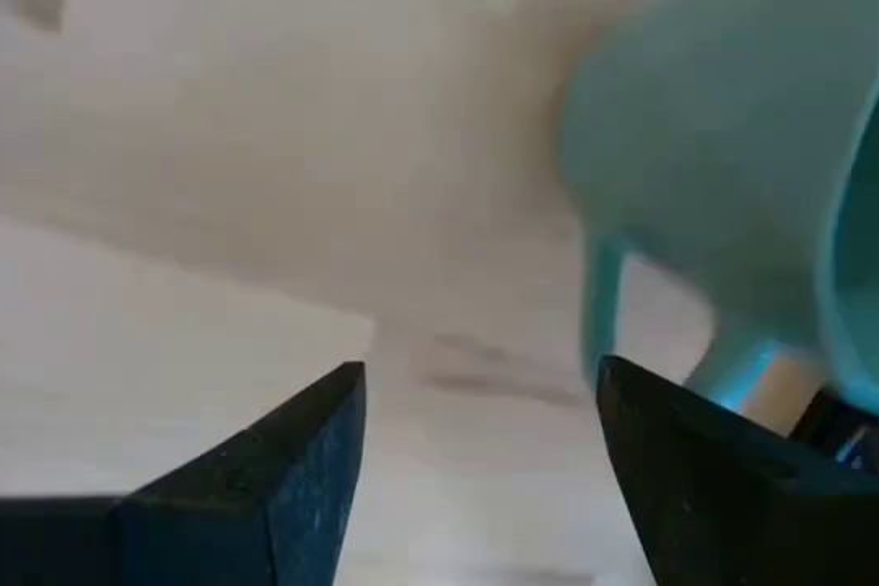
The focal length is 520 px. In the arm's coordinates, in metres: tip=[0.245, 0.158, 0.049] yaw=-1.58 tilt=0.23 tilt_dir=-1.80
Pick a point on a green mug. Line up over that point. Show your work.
Green mug: at (760, 194)
Spot straight below the gripper: (428, 282)
Error right in the picture ≈ 0.039 m
Error up in the picture ≈ 0.042 m
Picture right, in the arm's axes = (cos(yaw), sin(yaw)) = (cos(-1.58), sin(-1.58)) = (-0.009, -1.000)
Picture up, in the arm's axes = (-sin(yaw), cos(yaw)) = (1.000, -0.009)
Move = error right · picture right + error up · picture up = 0.039 · (-0.009, -1.000) + 0.042 · (1.000, -0.009) = (0.042, -0.039) m
Target = tip + move = (0.245, 0.158) + (0.042, -0.039) = (0.287, 0.119) m
Distance to move = √(0.042² + (-0.039)²) = 0.057 m
Lined up before moving (within 0.02 m)? 0.057 ≥ 0.02, so no
